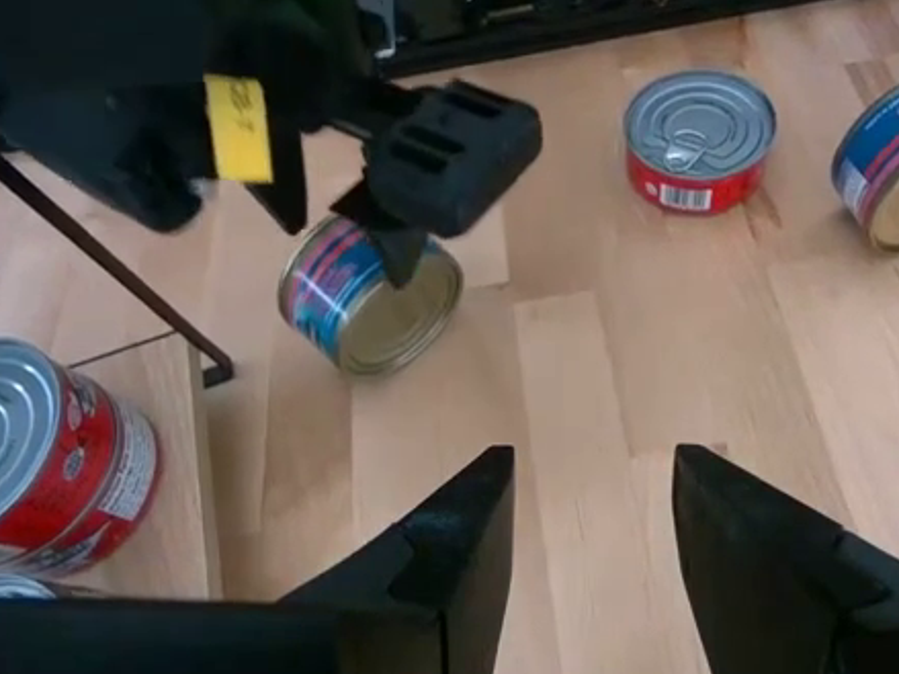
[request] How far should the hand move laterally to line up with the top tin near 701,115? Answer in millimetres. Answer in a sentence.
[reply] For the fingers to line up with the top tin near 701,115, the hand should shift 84mm right.
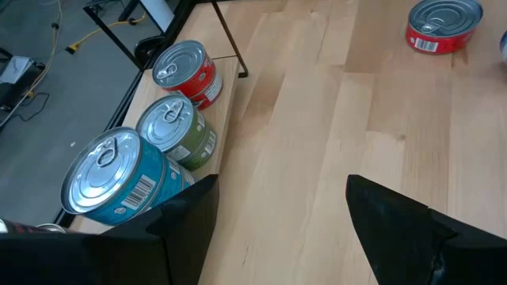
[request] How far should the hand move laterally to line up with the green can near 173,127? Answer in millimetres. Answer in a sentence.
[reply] For the fingers to line up with the green can near 173,127, the hand should shift 110mm left.
